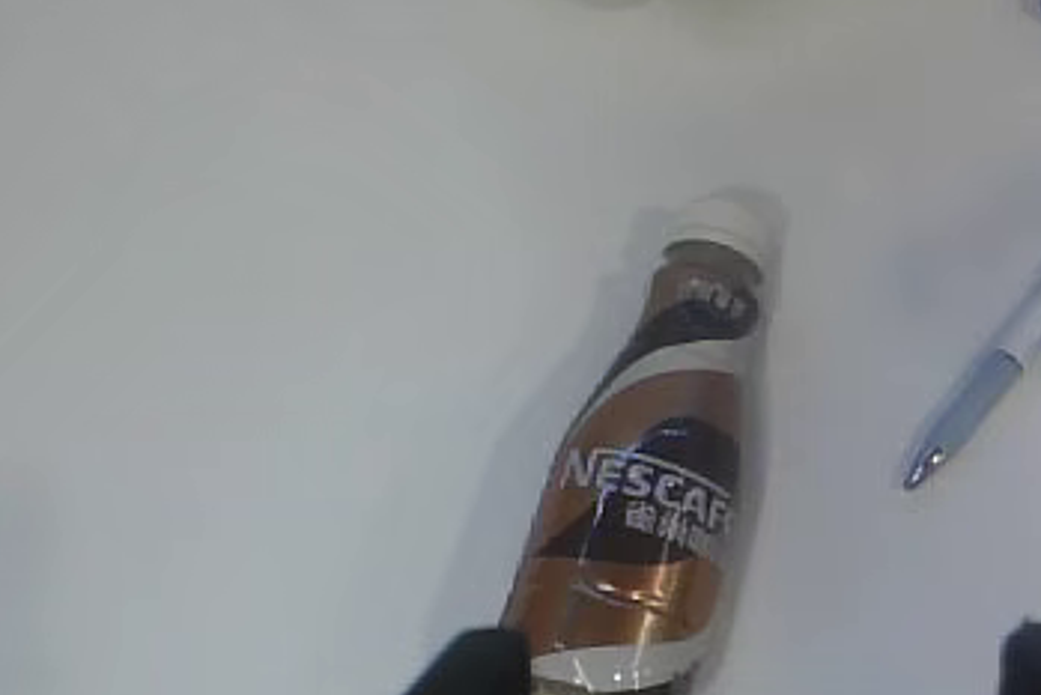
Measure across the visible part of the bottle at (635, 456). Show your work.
Physical span: about 5.3 cm
Endpoints: (568, 435), (741, 491)
Apparent span = sqrt((741 - 568)^2 + (491 - 435)^2) = 182 px
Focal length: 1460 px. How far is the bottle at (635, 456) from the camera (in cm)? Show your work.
Distance = focal length * physical span / apparent span = 1460 * 5.3 / 182 = 42.5 cm
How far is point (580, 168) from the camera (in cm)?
50.0
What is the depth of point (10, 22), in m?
0.507
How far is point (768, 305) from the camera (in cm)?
48.7
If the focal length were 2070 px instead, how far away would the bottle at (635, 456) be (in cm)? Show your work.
Distance = focal length * physical span / apparent span = 2070 * 5.3 / 182 = 60.3 cm
